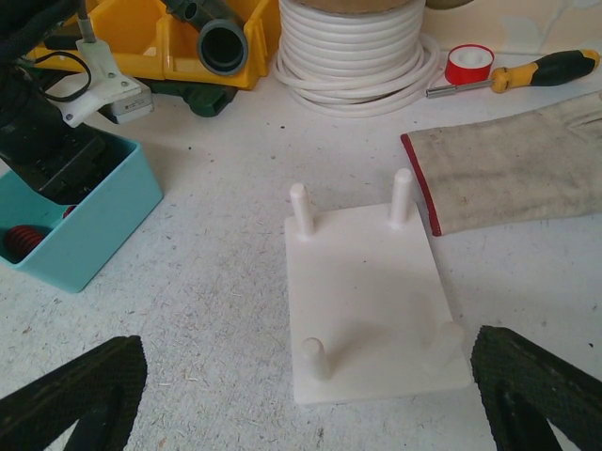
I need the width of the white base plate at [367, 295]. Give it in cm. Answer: 11.8
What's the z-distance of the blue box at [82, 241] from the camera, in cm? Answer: 31.3
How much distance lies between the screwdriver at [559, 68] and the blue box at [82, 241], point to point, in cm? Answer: 51.1
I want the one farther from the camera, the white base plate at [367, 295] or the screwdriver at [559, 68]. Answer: screwdriver
